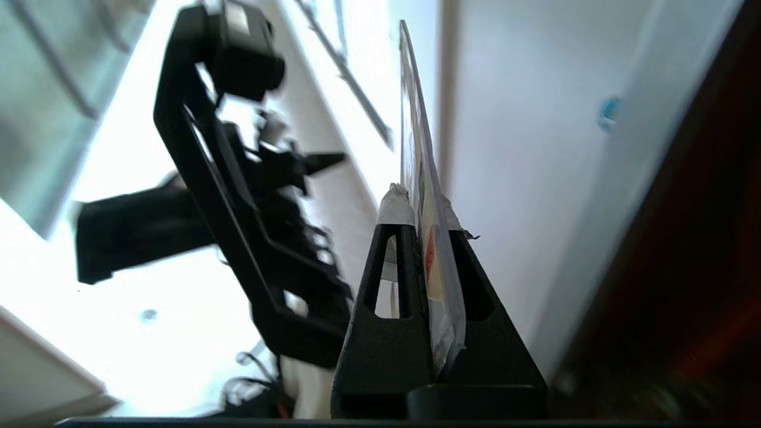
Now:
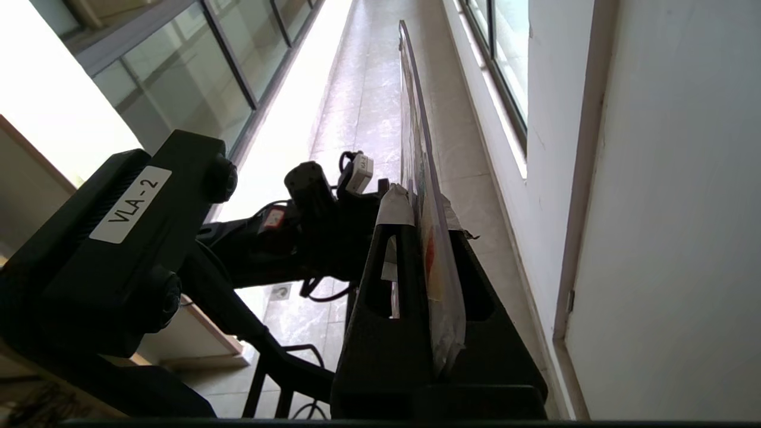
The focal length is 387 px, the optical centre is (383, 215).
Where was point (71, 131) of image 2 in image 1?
out of view
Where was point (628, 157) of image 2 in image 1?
[476, 119]
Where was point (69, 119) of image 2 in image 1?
out of view
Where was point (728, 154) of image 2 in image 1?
[539, 98]
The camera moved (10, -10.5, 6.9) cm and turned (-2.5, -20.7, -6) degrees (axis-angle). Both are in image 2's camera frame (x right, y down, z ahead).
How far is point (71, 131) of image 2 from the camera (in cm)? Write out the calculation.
In image 1: out of view, so can't triangulate
Estimated depth ≈ 95.6 cm
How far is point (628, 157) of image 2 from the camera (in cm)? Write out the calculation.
In image 1: (476, 119)
Lens distortion: small
Without the rotation = (476, 119) rotated by (2.5, 20.7, 6) degrees = (662, 102)
Parallax in y = 102 − 157 = -55 px
Pixels from centre = 102 − 215 = -113 px
Depth = (focal length × move down − pixels from centre × move ahead) ÷ parallax = (387 × (-10.5) − (-113) × 6.9) ÷ (-55) = (-4063.5 − (-779.7)) ÷ (-55) = -3283.8 ÷ (-55) = 59.7 cm
